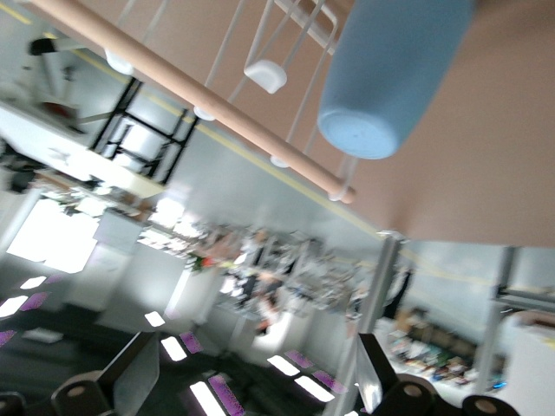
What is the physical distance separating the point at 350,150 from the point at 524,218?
49.1 centimetres

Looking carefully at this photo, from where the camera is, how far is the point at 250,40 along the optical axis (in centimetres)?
39.1

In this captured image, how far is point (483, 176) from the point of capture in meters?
0.481

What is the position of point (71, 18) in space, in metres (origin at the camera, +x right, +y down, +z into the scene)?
(-0.110, -0.102, 0.175)

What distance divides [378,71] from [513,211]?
0.478 meters

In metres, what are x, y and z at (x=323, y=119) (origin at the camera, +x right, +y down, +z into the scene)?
(0.028, -0.060, 0.217)

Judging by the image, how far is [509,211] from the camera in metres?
0.551

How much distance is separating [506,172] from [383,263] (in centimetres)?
49.3

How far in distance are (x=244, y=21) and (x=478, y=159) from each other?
13.63 inches

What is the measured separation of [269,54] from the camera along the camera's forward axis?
400 millimetres

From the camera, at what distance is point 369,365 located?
125mm

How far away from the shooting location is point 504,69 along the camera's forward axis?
30.1cm

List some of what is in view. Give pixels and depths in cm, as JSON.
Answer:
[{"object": "cup", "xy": [395, 73], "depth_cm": 20.4}, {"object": "dowel", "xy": [200, 104], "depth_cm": 21.3}]

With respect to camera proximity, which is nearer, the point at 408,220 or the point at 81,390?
the point at 81,390

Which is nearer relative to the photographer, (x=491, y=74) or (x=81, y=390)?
(x=81, y=390)

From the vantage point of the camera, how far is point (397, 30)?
21.0cm

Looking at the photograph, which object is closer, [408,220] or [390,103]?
[390,103]

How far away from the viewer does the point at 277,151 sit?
239mm
